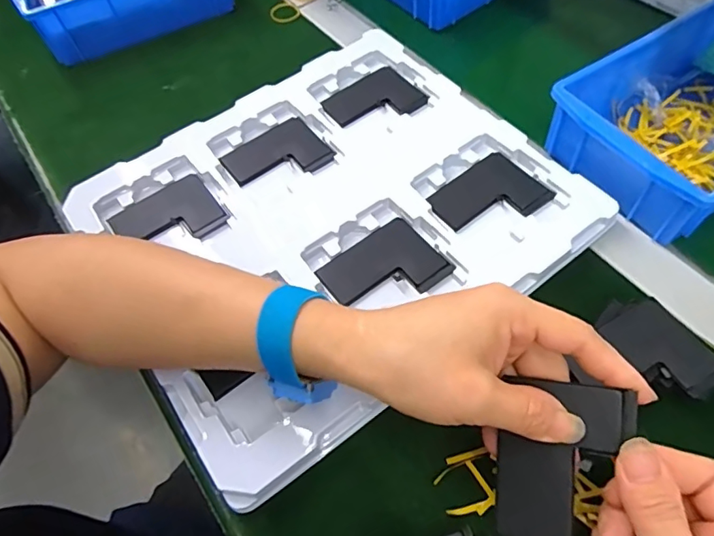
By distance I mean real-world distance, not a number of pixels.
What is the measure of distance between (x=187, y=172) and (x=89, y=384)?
910 millimetres

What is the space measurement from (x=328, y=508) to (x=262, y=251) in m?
0.17

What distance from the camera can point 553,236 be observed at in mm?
353

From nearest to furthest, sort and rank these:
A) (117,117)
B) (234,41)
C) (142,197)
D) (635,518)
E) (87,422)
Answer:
(635,518)
(142,197)
(117,117)
(234,41)
(87,422)

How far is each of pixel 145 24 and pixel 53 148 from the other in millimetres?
160

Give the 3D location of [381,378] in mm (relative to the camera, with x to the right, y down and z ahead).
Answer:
(11, 50, 229)

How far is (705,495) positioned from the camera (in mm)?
218

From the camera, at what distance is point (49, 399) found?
1.10 metres

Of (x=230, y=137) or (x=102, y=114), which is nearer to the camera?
(x=230, y=137)

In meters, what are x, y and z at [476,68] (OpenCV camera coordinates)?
(0.136, -0.226, 0.577)

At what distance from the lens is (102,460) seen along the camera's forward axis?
110.6cm

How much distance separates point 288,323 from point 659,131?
0.34m

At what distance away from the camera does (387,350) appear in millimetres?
231

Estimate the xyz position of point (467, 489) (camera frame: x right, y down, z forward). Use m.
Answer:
(0.063, 0.125, 0.287)

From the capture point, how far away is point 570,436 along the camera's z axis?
0.23 metres

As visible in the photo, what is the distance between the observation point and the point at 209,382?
12.35 inches

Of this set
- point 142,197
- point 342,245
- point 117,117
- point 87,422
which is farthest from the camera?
point 87,422

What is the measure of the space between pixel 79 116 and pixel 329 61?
9.25 inches

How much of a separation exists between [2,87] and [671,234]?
23.78 inches

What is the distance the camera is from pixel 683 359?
0.30 meters

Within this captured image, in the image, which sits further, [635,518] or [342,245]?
[342,245]

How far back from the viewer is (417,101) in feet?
1.45

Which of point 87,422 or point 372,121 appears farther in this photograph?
point 87,422
